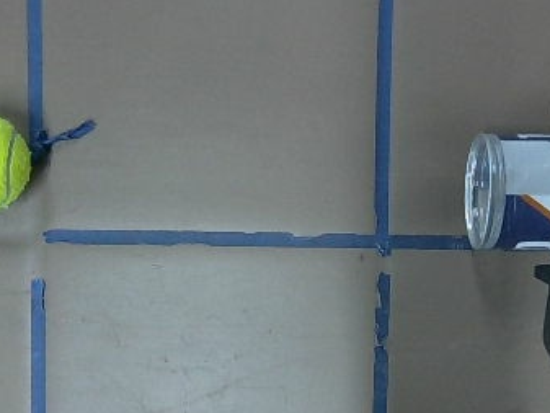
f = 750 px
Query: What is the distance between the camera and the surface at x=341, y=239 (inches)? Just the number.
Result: 20.8
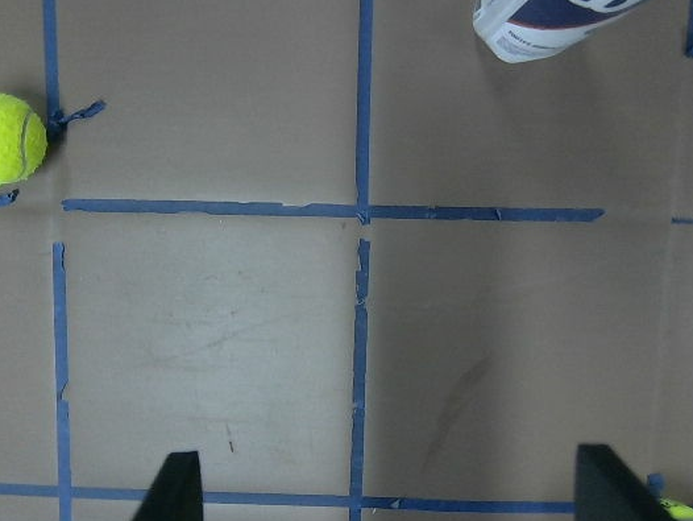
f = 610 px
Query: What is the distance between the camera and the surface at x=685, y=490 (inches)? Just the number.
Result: 19.9
